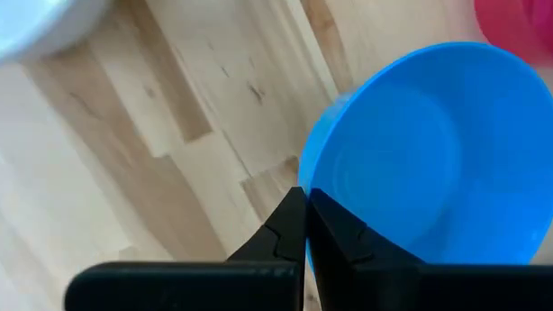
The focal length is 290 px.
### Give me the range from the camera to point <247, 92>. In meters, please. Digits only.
0.194

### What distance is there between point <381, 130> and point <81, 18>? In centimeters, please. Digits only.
15.7

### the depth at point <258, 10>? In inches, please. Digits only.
7.4

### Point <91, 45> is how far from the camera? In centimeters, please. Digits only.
18.3

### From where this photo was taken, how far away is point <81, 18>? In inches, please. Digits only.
5.7

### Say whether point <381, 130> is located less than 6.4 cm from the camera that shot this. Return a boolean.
False

